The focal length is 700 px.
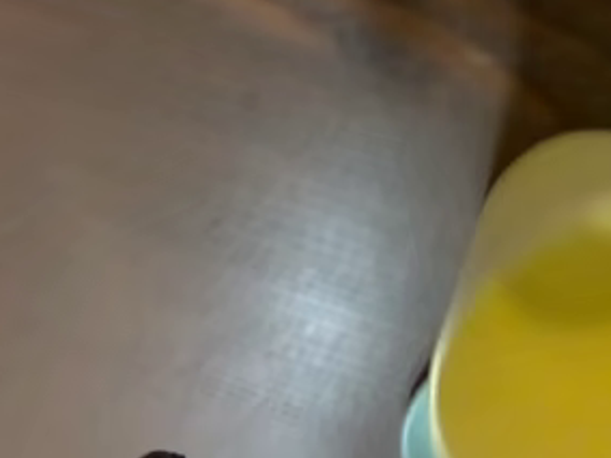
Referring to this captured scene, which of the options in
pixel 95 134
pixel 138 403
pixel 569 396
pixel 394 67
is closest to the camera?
pixel 569 396

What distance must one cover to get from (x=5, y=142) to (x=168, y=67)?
5.1cm

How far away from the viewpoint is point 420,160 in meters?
0.179

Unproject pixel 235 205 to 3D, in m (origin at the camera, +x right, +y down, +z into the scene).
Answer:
(-0.018, -0.006, 0.194)

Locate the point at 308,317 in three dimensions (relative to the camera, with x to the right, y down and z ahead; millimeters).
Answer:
(2, 25, 201)

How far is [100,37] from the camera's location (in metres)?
0.186

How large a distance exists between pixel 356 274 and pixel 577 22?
8.7 cm

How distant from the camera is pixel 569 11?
16.0cm

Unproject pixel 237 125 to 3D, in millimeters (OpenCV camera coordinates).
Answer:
(-17, -27, 186)

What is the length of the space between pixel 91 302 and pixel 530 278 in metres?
0.125

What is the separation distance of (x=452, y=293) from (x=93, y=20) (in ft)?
0.381

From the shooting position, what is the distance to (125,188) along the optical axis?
0.650 feet

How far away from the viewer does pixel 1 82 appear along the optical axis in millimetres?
195

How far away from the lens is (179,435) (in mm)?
222

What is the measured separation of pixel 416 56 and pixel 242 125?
48mm

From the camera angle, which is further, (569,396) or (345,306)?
(345,306)

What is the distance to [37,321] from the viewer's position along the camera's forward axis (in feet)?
0.715

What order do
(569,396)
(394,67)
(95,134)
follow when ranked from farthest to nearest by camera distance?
1. (95,134)
2. (394,67)
3. (569,396)

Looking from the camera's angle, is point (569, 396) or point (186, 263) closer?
point (569, 396)

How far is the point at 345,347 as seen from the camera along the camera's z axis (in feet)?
0.662

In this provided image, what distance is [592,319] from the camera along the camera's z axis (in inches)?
6.82

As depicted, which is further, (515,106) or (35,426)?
(35,426)

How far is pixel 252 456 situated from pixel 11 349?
0.259ft
